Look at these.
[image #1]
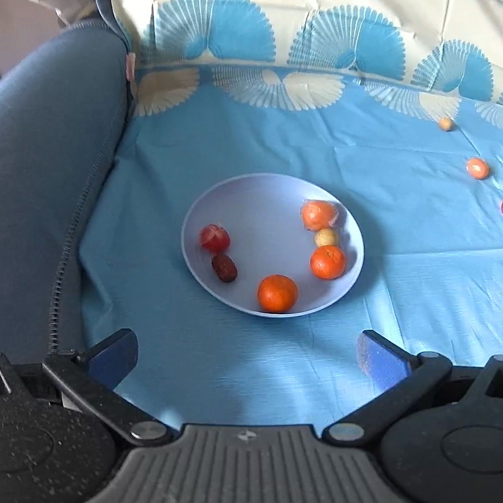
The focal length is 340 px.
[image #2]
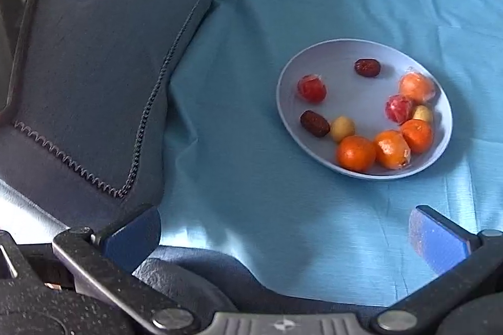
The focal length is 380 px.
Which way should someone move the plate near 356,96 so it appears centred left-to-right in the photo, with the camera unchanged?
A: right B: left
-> B
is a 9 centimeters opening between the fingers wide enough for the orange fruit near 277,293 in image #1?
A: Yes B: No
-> A
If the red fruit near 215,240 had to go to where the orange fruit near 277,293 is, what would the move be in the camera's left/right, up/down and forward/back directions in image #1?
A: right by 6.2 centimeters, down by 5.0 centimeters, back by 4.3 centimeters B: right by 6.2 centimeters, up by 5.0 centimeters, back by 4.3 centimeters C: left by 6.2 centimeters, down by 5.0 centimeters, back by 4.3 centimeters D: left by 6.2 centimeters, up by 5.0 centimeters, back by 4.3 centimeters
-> A
